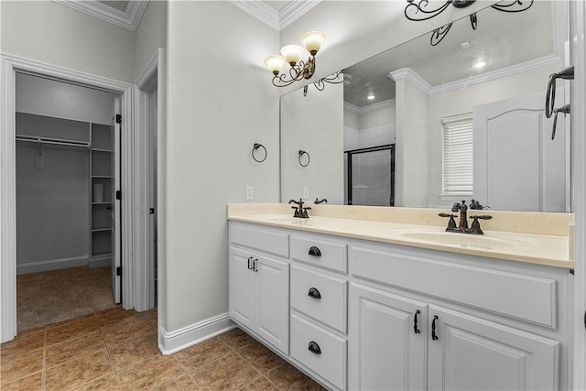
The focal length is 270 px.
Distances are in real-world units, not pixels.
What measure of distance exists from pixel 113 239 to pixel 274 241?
1.95 meters

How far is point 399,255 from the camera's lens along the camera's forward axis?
106 cm

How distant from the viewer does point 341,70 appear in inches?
80.4

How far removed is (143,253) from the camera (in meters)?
2.42

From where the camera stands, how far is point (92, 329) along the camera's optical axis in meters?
2.10

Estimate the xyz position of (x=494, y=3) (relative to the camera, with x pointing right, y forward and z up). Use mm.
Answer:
(1004, 1348, 956)

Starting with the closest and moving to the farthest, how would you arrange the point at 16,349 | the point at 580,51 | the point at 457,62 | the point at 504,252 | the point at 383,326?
the point at 580,51 < the point at 504,252 < the point at 383,326 < the point at 457,62 < the point at 16,349

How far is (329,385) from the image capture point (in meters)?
1.32

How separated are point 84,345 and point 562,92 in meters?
3.07

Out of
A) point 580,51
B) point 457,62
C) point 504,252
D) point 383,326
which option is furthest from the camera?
point 457,62

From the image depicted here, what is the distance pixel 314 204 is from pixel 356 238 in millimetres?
1041

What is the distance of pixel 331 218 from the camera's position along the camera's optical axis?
2039 millimetres

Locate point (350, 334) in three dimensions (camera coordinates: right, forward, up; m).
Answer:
(0.26, 1.23, -0.63)

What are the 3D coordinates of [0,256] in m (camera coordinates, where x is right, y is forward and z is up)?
(-2.04, 1.89, -0.43)

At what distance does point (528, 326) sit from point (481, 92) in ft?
3.69

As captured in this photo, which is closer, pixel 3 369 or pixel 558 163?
pixel 558 163

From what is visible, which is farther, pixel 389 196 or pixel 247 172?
pixel 247 172

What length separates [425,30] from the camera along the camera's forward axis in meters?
1.59

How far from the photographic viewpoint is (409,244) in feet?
3.35

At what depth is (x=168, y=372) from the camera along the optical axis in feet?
5.25

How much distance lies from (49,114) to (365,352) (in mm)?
4392

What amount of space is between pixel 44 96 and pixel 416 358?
15.3 feet
